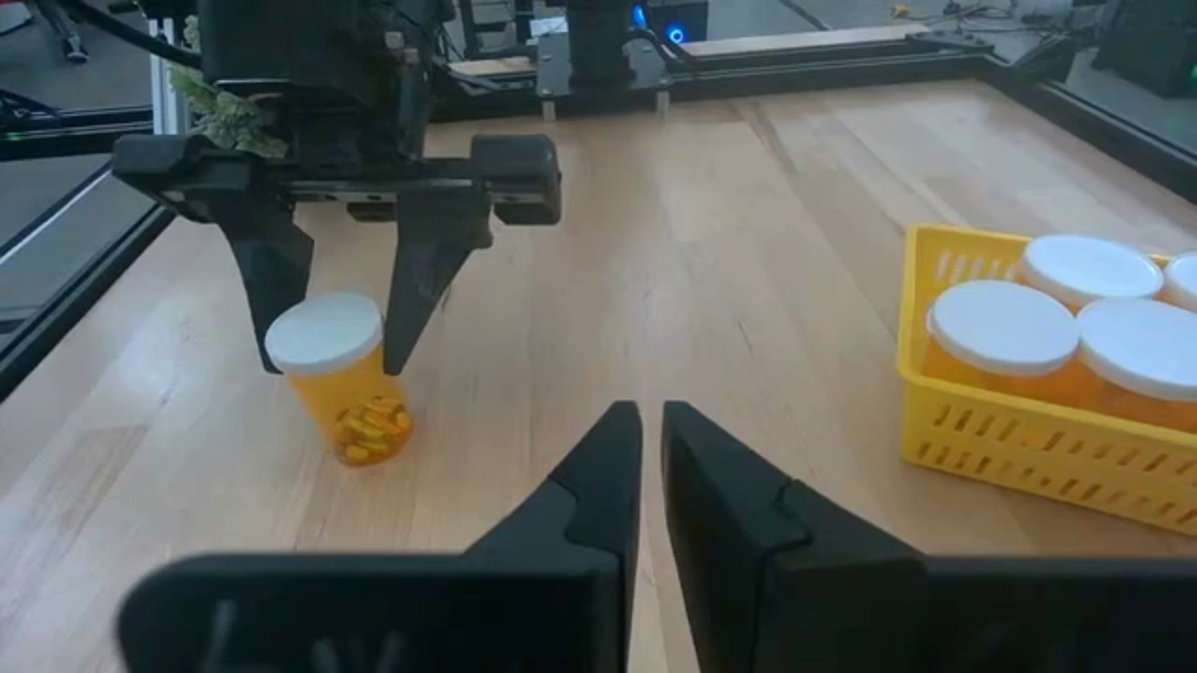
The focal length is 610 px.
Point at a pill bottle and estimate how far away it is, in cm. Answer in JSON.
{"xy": [326, 335], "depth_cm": 23.7}
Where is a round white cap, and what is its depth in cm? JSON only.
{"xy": [1087, 270], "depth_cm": 23.5}
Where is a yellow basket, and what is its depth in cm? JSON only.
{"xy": [1108, 464], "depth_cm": 20.5}
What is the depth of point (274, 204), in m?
0.255
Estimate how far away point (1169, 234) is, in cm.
36.9
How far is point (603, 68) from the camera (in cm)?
57.4
